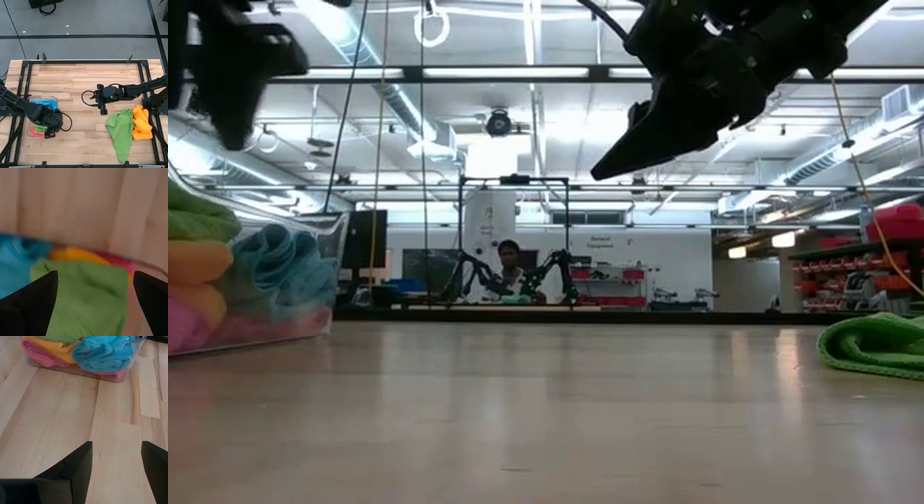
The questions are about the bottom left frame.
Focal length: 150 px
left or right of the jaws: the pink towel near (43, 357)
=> left
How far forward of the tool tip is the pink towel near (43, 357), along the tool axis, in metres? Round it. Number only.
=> 0.24
